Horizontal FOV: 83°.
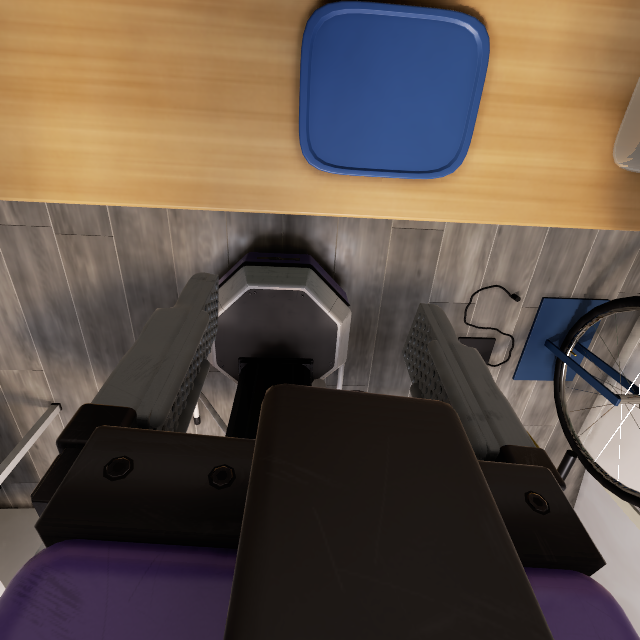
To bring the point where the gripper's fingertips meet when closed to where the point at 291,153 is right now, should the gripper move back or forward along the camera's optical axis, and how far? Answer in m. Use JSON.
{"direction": "forward", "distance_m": 0.168}

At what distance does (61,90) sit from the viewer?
0.296m

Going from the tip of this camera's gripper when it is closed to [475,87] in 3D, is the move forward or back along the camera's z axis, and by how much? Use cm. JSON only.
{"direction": "forward", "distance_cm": 14.5}

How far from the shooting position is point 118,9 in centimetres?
27.4

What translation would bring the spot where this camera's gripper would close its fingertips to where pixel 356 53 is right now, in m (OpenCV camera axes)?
(0.031, -0.213, 0.131)

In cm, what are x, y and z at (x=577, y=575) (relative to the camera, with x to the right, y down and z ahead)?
(4.4, 4.3, 6.1)

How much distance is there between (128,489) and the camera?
60 millimetres

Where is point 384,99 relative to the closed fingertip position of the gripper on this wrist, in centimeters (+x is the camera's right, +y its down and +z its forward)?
(5.6, -18.6, 14.7)

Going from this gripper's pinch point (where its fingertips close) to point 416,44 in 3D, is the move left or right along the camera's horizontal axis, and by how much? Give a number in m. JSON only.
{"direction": "right", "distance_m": 0.079}

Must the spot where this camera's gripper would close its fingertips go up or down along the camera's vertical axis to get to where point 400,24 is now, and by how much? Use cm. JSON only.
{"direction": "up", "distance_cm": 23.1}

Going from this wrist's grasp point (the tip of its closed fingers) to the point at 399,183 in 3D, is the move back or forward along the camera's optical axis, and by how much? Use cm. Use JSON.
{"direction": "forward", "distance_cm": 18.6}

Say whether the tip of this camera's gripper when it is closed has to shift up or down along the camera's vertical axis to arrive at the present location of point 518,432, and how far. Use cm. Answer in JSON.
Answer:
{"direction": "down", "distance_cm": 3.3}

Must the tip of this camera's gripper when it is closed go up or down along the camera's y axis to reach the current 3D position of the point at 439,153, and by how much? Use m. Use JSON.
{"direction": "up", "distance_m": 0.150}

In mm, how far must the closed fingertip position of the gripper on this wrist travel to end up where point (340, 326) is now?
1002

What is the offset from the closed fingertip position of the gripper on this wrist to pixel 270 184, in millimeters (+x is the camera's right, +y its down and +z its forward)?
(-45, -126, 180)

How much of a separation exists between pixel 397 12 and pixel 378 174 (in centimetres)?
11.7

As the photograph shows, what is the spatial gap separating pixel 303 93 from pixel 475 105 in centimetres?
14.8

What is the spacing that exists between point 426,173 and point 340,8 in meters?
0.144

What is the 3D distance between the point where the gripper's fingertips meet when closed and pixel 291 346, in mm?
1030

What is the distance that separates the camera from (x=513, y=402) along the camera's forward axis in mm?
1678
